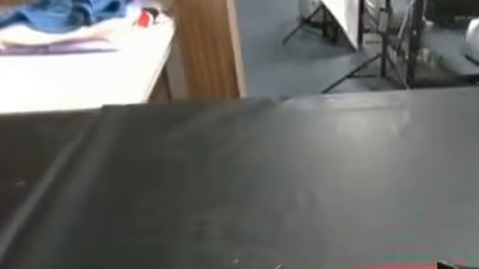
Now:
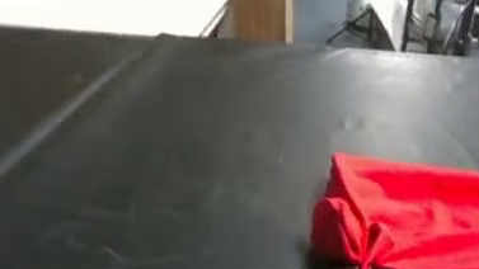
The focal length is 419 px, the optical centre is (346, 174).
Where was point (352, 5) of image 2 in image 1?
[304, 1]
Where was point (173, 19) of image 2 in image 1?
[116, 79]
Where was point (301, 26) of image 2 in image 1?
[252, 33]
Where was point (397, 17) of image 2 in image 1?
[350, 9]
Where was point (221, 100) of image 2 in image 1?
[174, 186]
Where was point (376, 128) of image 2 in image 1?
[330, 197]
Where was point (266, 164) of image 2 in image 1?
[224, 262]
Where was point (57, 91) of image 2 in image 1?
[2, 200]
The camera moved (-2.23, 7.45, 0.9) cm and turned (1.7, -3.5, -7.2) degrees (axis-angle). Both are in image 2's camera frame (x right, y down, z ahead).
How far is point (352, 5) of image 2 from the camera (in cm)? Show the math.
In image 1: (304, 1)
Lens distortion: small
With the camera's turn undone = (304, 1) rotated by (-1.7, 3.5, 7.2) degrees = (351, 14)
Parallax in y = 14 − 5 = 9 px, too small to triangulate
Depth ≈ 372.7 cm
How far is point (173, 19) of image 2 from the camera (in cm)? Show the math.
In image 1: (116, 79)
Lens distortion: small
With the camera's turn undone = (116, 79) rotated by (-1.7, 3.5, 7.2) degrees = (162, 69)
Parallax in y = 69 − 19 = 50 px
Pixels from centre = 69 − 174 = -105 px
Depth = (focal length × move down − pixels from centre × move ahead) ÷ parallax = (419 × 7.45 − (-105) × 0.9) ÷ 50 = (3121.55 − (-94.5)) ÷ 50 = 3216.05 ÷ 50 = 64.3 cm
